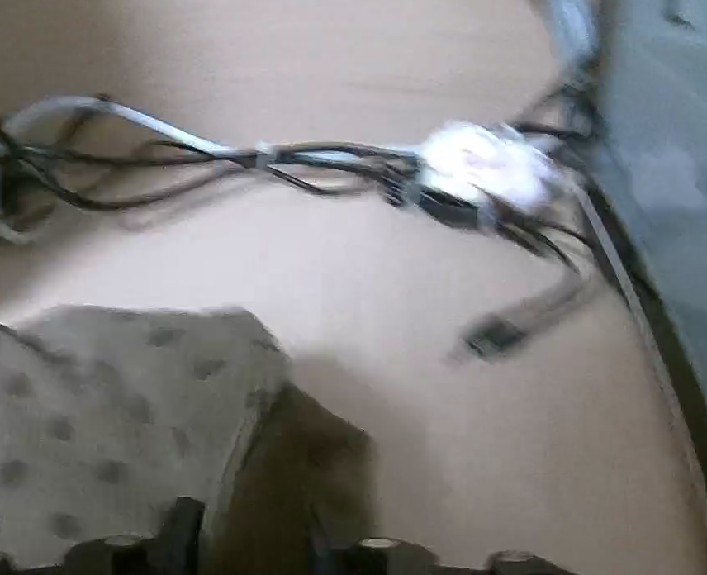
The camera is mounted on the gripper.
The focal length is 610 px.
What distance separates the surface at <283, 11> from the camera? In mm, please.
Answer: 339
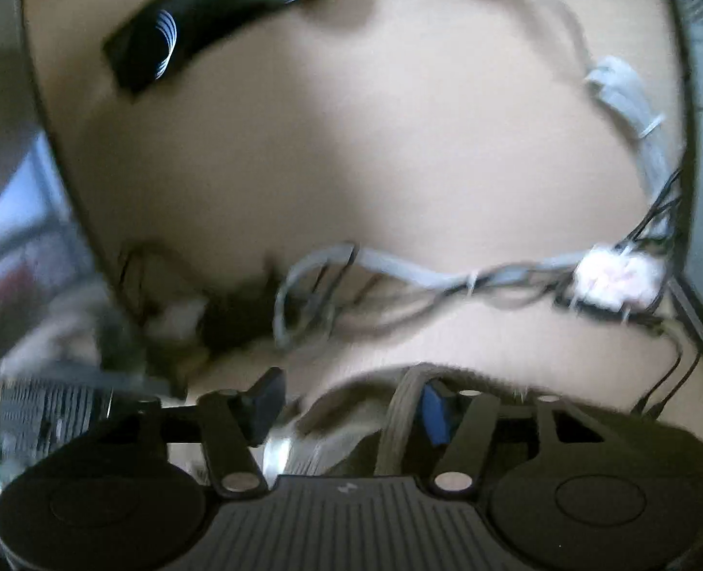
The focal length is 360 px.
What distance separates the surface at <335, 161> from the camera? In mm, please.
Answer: 301
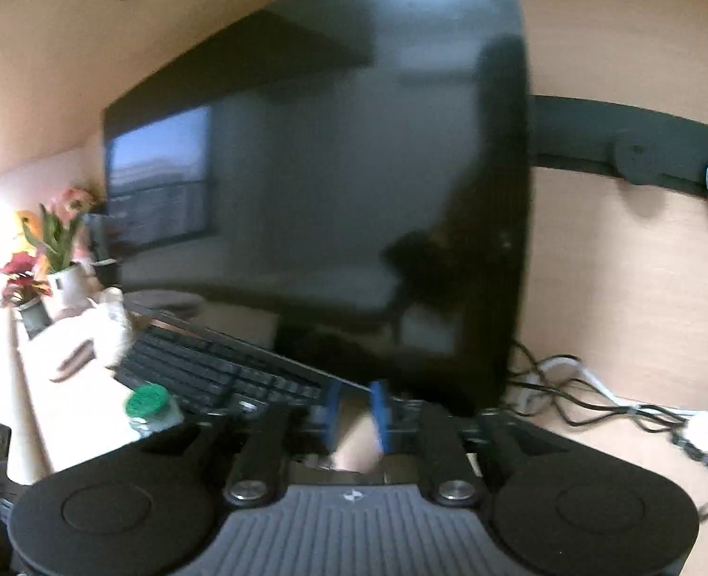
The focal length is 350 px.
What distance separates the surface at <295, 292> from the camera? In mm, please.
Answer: 310
